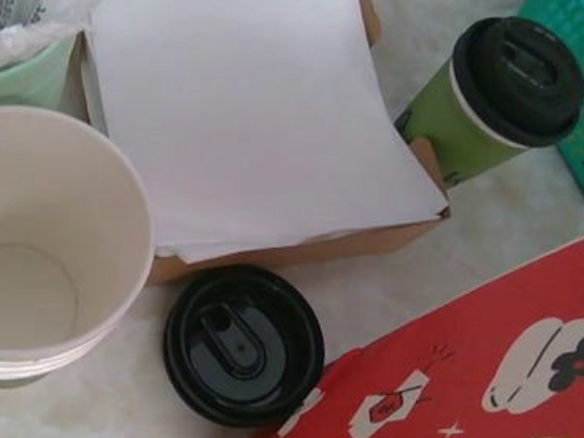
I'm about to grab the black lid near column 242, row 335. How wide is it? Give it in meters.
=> 0.091
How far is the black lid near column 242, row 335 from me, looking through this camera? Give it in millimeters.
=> 360
